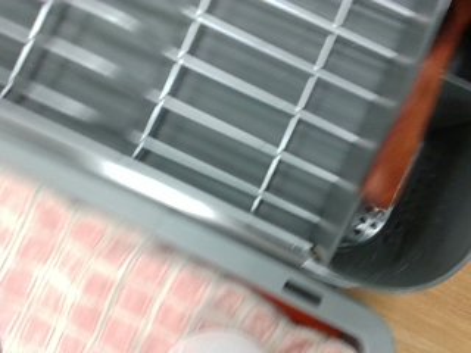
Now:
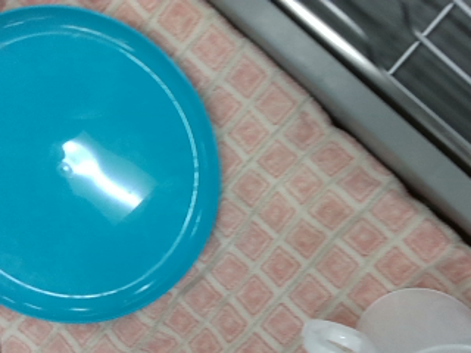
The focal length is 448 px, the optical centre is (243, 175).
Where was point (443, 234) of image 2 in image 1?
[202, 278]
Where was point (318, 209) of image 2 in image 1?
[84, 289]
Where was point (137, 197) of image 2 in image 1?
out of view
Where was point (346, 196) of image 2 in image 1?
[105, 269]
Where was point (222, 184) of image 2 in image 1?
out of view
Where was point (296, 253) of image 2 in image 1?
[78, 338]
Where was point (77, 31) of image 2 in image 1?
out of view
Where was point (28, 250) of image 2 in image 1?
out of view
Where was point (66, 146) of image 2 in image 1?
out of view
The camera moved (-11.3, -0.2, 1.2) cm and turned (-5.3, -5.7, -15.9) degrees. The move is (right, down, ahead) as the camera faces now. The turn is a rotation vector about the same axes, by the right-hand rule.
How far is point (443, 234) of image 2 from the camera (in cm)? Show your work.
In image 1: (202, 278)
Lens distortion: small
With the camera's turn undone = (202, 278) rotated by (5.3, 5.7, 15.9) degrees = (226, 226)
Shift in x = 226 − 443 = -217 px
Pixels from centre = 226 − 243 = -17 px
Depth = (focal length × move right − pixels from centre × move ahead) ÷ shift = (448 × (-11.3) − (-17) × 1.2) ÷ (-217) = (-5062.4 − (-20.4)) ÷ (-217) = -5042 ÷ (-217) = 23.2 cm
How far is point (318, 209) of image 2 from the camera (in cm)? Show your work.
In image 1: (84, 289)
Lens distortion: small
With the camera's turn undone = (84, 289) rotated by (5.3, 5.7, 15.9) degrees = (116, 204)
Shift in x = 116 − 318 = -202 px
Pixels from centre = 116 − 243 = -127 px
Depth = (focal length × move right − pixels from centre × move ahead) ÷ shift = (448 × (-11.3) − (-127) × 1.2) ÷ (-202) = (-5062.4 − (-152.4)) ÷ (-202) = -4910 ÷ (-202) = 24.3 cm
